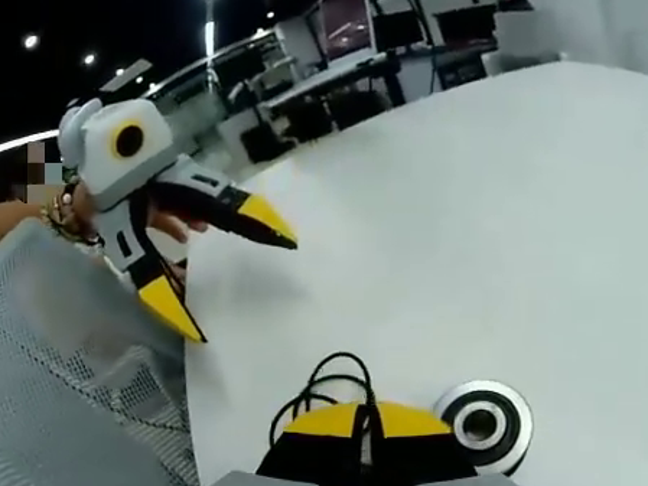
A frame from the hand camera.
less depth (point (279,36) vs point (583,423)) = point (583,423)
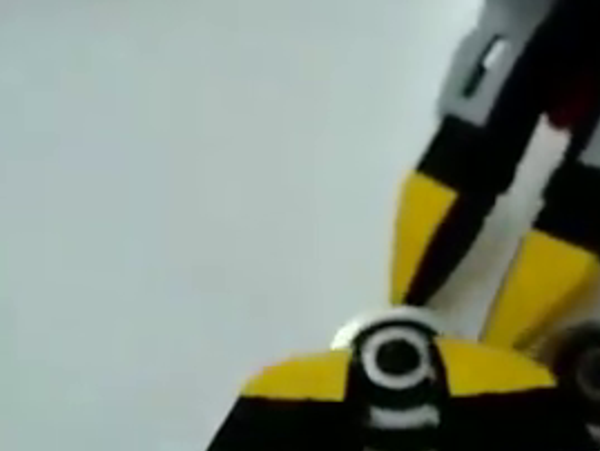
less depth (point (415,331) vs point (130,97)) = point (415,331)
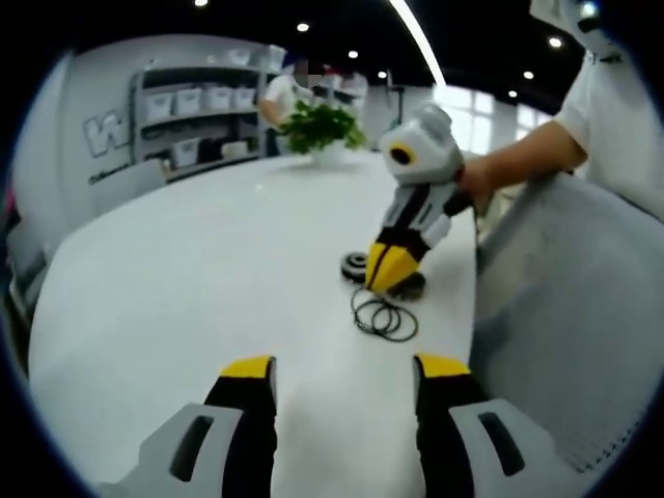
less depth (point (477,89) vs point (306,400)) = point (306,400)
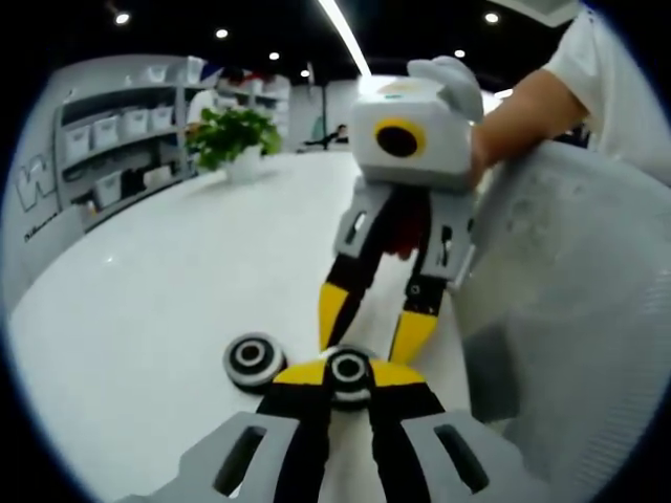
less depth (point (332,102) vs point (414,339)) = point (414,339)
